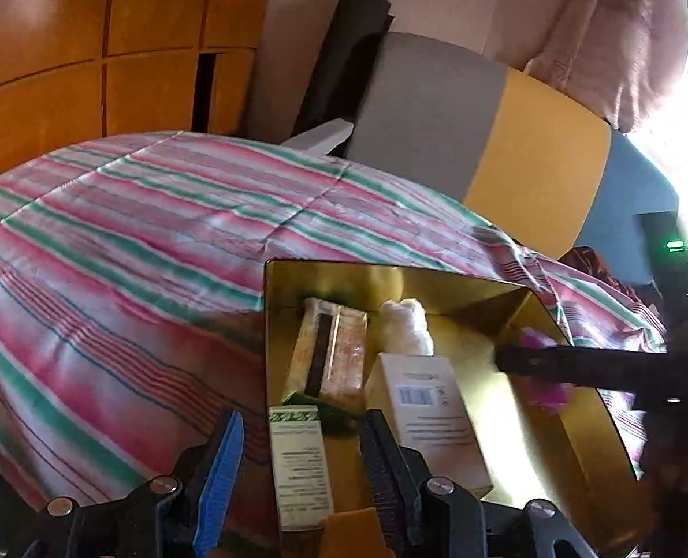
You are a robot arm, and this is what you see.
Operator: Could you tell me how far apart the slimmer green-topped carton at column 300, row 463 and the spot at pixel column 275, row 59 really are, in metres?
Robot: 1.413 metres
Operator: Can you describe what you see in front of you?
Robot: A gold-coloured open container holding a few cartons, a wrapped packet and some other small items sits on a bed-like surface covered with a pink, green and white striped cloth. Behind it are a grey, yellow and blue padded panel and some wooden panelling. My black gripper fingers are at the bottom of the view, and another dark arm-like object reaches in from the right.
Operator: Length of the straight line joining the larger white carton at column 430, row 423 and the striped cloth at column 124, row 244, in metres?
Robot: 0.324 metres
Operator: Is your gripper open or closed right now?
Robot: My gripper is open, with its fingers spread apart.
